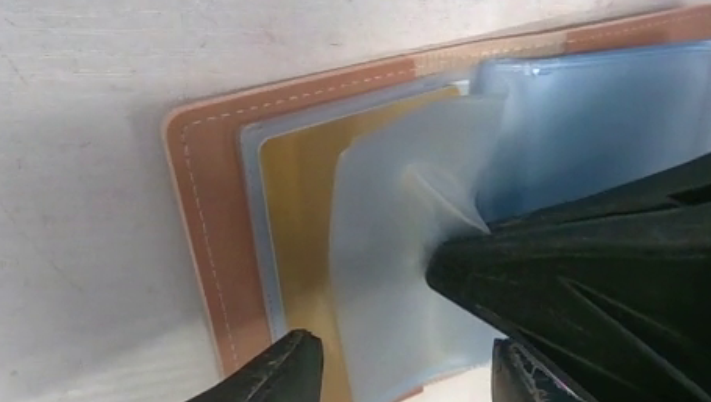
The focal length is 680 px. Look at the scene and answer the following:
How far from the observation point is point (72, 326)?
0.489ft

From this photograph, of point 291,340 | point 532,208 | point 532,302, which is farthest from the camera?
point 532,208

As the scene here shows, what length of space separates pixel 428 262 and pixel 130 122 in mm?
79

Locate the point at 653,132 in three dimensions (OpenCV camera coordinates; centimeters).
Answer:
(8.4, -2.0, 18.6)

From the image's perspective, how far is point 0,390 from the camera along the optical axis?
147 mm

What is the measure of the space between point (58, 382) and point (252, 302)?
45mm

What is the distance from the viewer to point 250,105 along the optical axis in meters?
0.147

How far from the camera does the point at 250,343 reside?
0.169m

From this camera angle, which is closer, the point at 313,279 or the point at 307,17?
the point at 307,17

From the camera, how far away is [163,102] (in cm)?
14.0

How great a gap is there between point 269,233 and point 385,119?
3.8 centimetres

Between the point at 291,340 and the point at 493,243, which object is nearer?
the point at 291,340

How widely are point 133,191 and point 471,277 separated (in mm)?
80

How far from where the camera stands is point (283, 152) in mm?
154

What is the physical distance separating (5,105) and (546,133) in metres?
0.121

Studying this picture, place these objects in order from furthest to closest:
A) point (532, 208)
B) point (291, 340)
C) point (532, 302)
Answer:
point (532, 208) > point (532, 302) > point (291, 340)

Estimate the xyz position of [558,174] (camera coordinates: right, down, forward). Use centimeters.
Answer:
(5.6, -0.7, 18.3)

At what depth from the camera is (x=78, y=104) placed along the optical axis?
0.437 feet

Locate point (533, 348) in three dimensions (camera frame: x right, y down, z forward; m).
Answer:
(0.045, 0.037, 0.166)

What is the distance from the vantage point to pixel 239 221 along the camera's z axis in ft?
0.511

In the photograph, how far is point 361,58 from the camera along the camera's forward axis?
15.6cm

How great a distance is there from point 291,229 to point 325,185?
1.3 cm

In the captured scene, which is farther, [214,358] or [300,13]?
[214,358]
